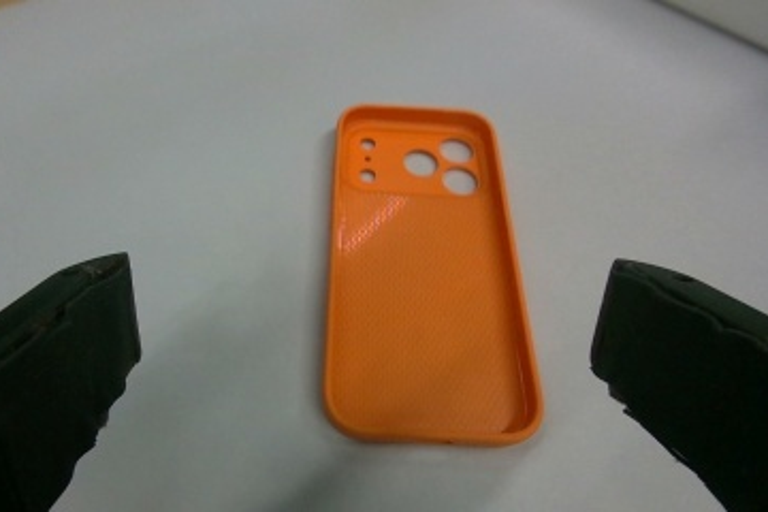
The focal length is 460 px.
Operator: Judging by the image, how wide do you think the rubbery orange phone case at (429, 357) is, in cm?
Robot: roughly 7.6 centimeters
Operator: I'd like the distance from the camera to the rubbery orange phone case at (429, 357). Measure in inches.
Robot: roughly 6.8 inches
